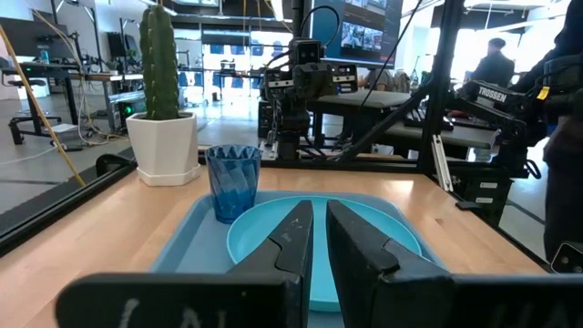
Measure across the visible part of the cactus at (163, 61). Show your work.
Real size ≈ 6.1 cm
Endpoints: (143, 63), (176, 61)
Size in the image = √((176 − 143)² + (63 − 61)²) = 33 px
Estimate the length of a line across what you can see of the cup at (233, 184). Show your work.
Real size ≈ 7.1 cm
Endpoints: (210, 184), (257, 184)
Size in the image = 257 − 210 = 47 px
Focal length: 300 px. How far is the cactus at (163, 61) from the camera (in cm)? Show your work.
Depth = focal length × real size / size in the image = 300 × 6.1 / 33 = 55.5 cm
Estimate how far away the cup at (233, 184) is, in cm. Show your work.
Depth = focal length × real size / size in the image = 300 × 7.1 / 47 = 45.3 cm
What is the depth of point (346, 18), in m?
1.186
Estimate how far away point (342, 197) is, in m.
0.560
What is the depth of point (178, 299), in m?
0.035
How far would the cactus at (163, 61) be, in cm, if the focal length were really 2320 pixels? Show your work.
Depth = focal length × real size / size in the image = 2320 × 6.1 / 33 = 428.8 cm
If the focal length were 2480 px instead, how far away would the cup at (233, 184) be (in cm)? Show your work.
Depth = focal length × real size / size in the image = 2480 × 7.1 / 47 = 374.6 cm
